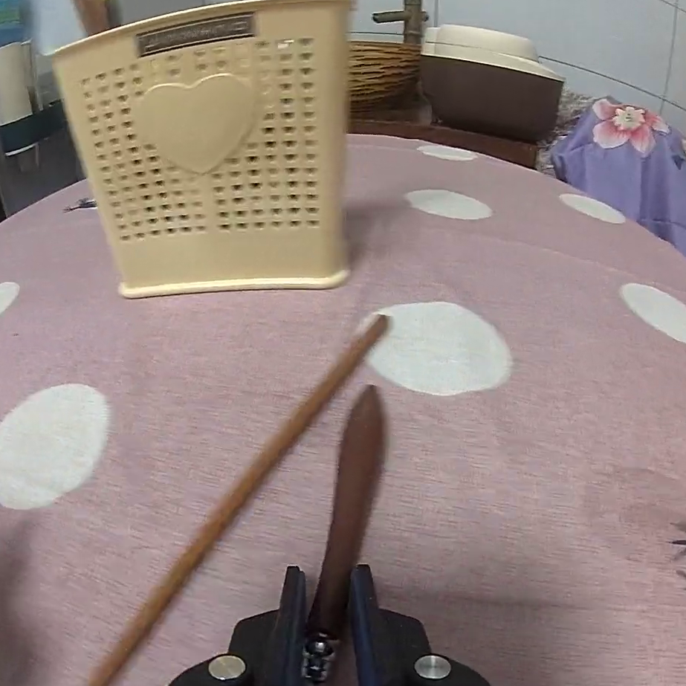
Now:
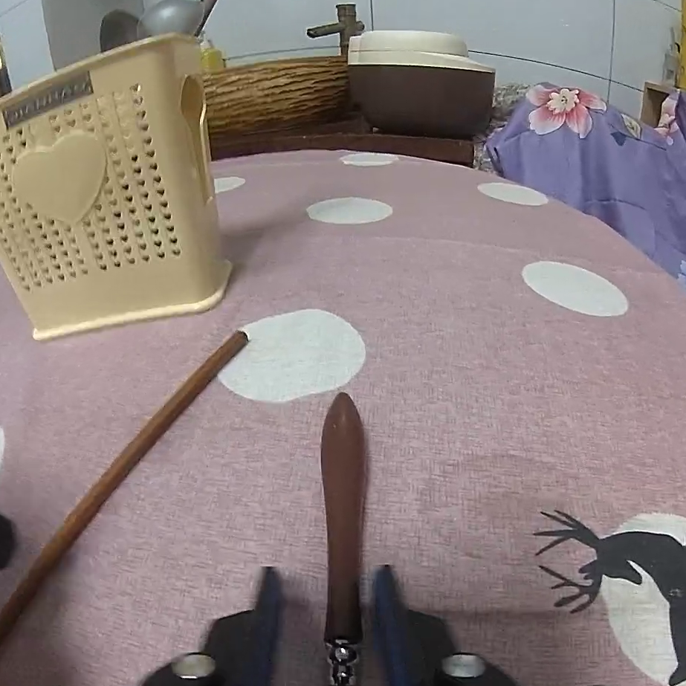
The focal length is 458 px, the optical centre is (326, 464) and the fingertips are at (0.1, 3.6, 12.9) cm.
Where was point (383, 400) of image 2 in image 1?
[537, 406]
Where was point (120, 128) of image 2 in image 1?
[278, 80]
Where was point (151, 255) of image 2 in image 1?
[284, 221]
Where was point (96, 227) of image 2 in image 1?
[226, 181]
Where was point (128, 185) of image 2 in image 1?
[273, 142]
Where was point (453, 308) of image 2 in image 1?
[573, 320]
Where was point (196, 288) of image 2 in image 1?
[325, 263]
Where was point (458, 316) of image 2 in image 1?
[579, 329]
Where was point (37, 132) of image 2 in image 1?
[177, 66]
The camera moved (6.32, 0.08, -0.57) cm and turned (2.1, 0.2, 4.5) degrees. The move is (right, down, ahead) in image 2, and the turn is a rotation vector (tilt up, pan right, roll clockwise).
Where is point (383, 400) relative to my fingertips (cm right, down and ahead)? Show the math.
Match in image 1: (537, 406)
Lens distortion: too large to triangulate
Estimated depth: about 18.5 cm
Right of the camera = (x - centre x) * depth / focal length = (383 - 326) * 18.5 / 458 = 2.3 cm
Down from the camera = (y - centre y) * depth / focal length = (400 - 464) * 18.5 / 458 = -2.6 cm
Offset = (right, down, depth) - fingertips = (2.3, -2.6, 18.5) - (0.1, 3.6, 12.9) = (2.2, -6.2, 5.6) cm
Between the fingers? no
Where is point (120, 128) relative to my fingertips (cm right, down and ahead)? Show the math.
Match in image 1: (278, 80)
Lens distortion: too large to triangulate
Estimated depth: about 15.5 cm
Right of the camera: about -9.7 cm
Down from the camera: about -15.7 cm
Offset = (right, down, depth) - fingertips = (-9.7, -15.7, 15.5) - (0.1, 3.6, 12.9) = (-9.8, -19.3, 2.6) cm
Between the fingers? no
